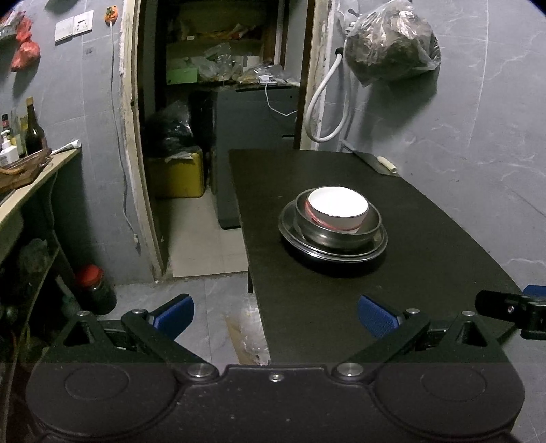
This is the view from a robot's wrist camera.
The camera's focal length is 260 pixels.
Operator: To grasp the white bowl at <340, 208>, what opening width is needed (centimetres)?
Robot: 8.4
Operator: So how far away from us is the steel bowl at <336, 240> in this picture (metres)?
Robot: 0.329
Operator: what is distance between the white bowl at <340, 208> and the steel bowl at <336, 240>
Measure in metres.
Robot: 0.048
